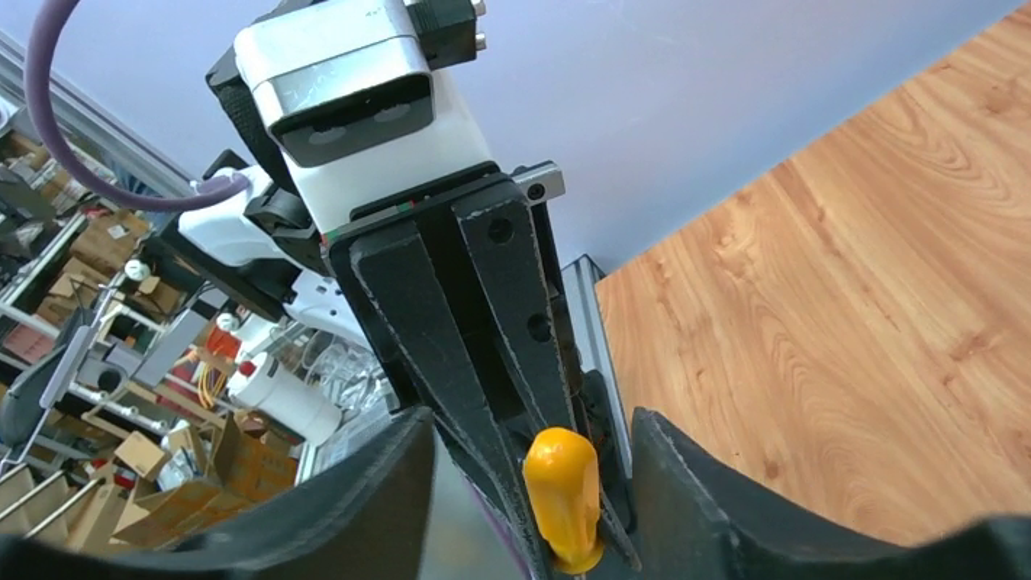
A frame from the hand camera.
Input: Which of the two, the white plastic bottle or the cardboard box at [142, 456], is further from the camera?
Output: The cardboard box.
